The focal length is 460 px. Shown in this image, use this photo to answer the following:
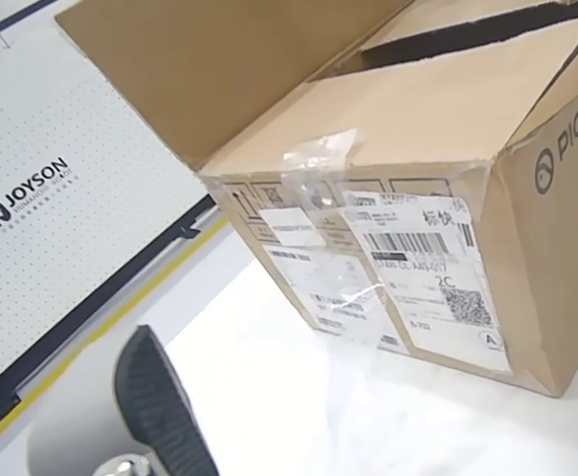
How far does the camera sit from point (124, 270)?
2503 millimetres

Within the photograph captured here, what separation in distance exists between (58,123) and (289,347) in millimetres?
2237

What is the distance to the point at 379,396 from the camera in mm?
306

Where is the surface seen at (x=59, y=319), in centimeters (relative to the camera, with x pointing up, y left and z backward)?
(-39.2, 108.2, -234.7)

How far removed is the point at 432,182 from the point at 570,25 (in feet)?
0.380

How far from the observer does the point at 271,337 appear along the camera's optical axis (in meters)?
0.432

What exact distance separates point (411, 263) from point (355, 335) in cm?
13.2

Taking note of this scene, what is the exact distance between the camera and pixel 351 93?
0.320 m

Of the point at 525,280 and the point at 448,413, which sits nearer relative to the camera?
the point at 525,280

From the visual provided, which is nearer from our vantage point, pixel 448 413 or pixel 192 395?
pixel 448 413

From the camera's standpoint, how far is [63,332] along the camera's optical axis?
2.356 meters

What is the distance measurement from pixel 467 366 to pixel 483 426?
1.61 inches

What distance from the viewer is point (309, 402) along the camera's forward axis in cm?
33.8

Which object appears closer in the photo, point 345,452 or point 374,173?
point 374,173

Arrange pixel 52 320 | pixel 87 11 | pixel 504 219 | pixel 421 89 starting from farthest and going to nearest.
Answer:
pixel 52 320 > pixel 87 11 > pixel 421 89 > pixel 504 219

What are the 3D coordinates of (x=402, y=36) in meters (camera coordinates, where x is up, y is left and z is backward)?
(0.160, -0.091, -0.393)

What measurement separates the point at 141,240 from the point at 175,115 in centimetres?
228.3

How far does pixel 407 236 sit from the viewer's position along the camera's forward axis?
227 millimetres

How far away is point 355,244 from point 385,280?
2.8 centimetres

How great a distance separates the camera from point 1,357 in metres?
2.215

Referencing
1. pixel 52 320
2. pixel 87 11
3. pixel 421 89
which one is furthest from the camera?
pixel 52 320

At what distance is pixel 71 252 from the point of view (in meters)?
2.371

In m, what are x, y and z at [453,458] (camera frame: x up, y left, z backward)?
(-0.127, -0.094, -0.238)
